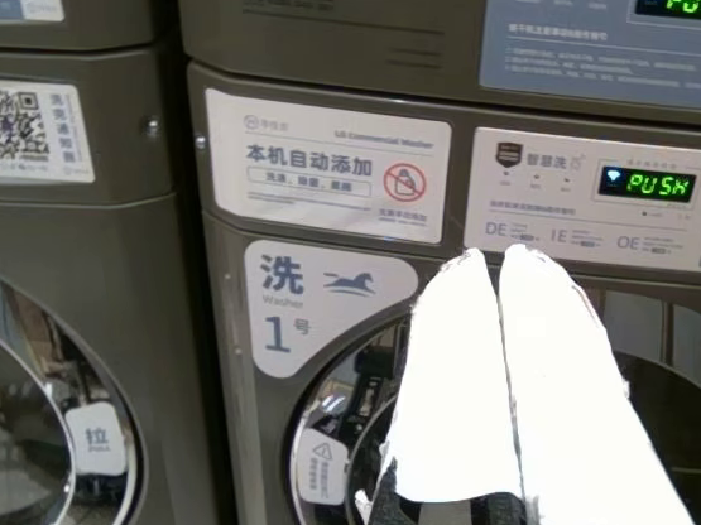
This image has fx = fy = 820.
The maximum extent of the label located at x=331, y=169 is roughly 19.0 cm.
